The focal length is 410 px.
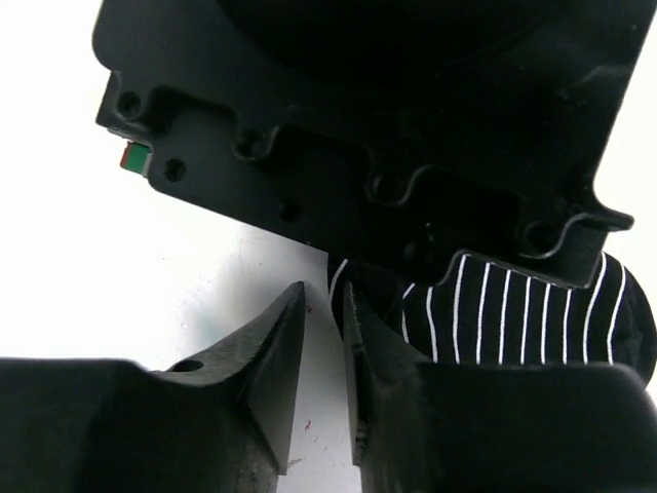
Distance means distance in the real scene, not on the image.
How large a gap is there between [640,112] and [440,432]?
250mm

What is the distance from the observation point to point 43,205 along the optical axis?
0.435ft

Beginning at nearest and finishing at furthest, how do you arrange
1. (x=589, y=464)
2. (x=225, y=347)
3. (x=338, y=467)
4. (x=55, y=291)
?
(x=589, y=464) → (x=225, y=347) → (x=55, y=291) → (x=338, y=467)

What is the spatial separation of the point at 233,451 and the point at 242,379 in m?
0.01

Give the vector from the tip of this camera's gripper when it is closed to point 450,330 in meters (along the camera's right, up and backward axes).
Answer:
(0.051, -0.016, -0.014)

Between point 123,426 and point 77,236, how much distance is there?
121 millimetres

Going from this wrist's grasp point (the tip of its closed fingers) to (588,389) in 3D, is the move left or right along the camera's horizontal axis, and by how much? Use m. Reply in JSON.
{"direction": "right", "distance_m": 0.026}

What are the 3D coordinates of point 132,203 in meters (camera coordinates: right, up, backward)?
(-0.071, 0.014, -0.140)

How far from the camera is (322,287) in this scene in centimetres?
15.6

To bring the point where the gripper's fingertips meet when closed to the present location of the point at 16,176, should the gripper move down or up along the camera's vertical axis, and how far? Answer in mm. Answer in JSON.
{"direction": "up", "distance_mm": 41}

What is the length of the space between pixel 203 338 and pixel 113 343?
0.03 metres

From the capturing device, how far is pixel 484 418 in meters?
0.03

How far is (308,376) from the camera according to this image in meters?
0.15

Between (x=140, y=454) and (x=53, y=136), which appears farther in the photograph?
(x=53, y=136)

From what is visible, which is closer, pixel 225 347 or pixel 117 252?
pixel 225 347

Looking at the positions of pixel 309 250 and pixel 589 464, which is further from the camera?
pixel 309 250

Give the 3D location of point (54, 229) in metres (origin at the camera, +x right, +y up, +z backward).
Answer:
(-0.094, 0.005, -0.133)

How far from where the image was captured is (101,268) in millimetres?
136

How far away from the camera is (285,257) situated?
0.503 feet

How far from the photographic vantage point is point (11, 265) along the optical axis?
12.9cm

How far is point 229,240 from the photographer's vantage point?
0.486ft

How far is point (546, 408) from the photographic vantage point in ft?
0.10

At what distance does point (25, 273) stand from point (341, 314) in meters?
0.11

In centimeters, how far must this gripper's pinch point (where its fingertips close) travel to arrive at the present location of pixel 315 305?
0.8

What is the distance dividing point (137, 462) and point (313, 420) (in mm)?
122

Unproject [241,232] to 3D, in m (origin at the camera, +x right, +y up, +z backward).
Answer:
(-0.035, 0.004, -0.149)

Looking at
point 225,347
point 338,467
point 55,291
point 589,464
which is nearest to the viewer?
point 589,464
